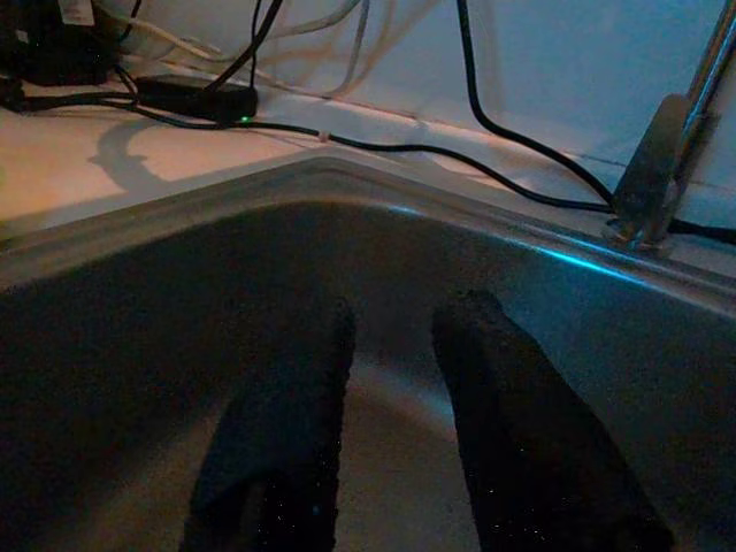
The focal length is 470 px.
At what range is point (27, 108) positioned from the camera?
485 millimetres

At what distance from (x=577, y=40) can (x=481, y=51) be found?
76mm

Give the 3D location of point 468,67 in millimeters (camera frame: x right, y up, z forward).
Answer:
(73, 146, 334)

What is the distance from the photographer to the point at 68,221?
0.937 feet

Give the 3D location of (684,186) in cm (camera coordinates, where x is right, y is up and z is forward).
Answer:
(20.8, 5.3, 30.0)

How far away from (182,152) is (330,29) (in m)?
0.19

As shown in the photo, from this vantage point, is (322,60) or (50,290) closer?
(50,290)

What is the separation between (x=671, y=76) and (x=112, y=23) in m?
0.67

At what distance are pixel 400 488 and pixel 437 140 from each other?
302mm

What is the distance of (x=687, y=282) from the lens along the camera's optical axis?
28.2cm

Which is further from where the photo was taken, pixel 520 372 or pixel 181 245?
pixel 181 245

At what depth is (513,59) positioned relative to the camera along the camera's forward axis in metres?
0.37

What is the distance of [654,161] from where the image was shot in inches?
10.94

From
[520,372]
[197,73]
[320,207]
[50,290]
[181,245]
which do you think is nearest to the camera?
[520,372]

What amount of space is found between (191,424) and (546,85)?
1.240 ft

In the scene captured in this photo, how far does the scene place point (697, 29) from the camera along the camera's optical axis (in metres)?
0.30

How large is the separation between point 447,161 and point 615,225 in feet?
0.52

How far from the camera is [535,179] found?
38.6 cm

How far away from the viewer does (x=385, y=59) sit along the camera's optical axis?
1.443ft

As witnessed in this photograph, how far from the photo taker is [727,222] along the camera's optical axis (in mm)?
331

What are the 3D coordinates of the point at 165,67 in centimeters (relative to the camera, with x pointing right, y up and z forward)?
(-26.6, 26.3, 60.0)

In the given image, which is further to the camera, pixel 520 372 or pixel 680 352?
pixel 680 352

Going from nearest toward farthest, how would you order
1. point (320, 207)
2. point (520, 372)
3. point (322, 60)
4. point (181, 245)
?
1. point (520, 372)
2. point (181, 245)
3. point (320, 207)
4. point (322, 60)
